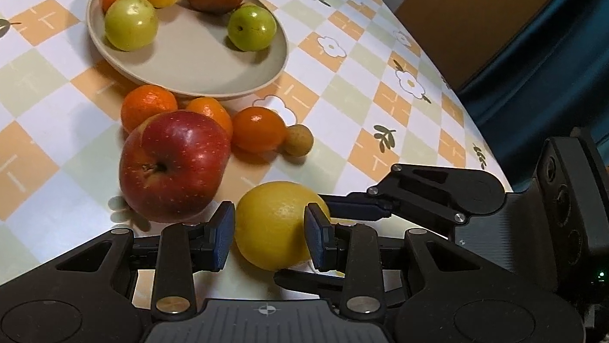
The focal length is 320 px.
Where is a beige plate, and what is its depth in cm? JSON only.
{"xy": [191, 58], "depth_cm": 28.1}
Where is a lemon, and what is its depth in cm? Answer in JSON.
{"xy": [268, 236], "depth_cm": 17.5}
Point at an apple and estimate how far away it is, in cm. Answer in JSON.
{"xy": [174, 158], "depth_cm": 15.9}
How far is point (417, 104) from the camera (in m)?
0.418
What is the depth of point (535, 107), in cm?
54.4
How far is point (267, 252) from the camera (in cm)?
17.5
